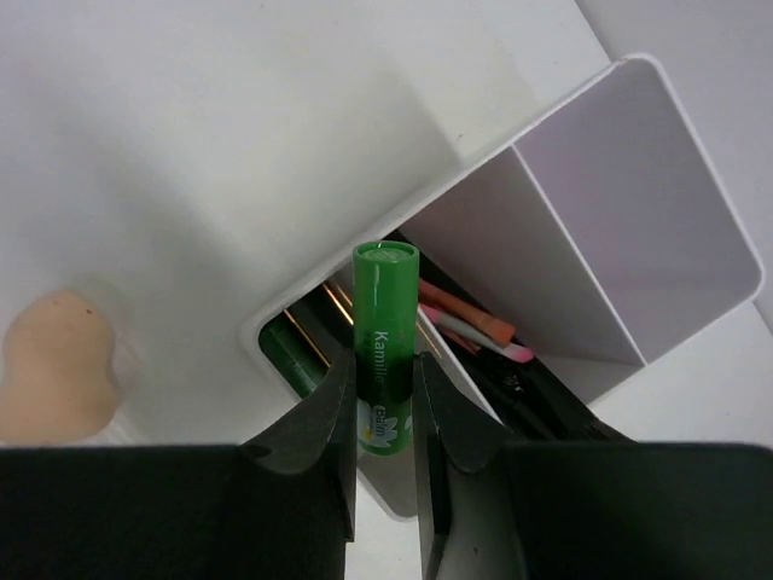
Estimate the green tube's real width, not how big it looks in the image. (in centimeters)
1.7
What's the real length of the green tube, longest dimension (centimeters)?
6.5
